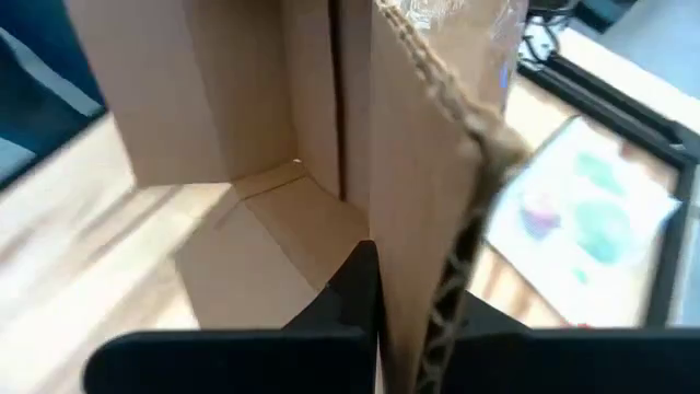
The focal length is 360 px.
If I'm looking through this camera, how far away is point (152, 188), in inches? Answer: 16.4 in
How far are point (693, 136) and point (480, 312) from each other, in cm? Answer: 78.2 cm
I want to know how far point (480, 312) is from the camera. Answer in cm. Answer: 6.4 cm
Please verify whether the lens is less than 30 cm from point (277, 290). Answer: No
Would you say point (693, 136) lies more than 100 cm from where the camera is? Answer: No
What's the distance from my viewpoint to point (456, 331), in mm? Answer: 56 mm
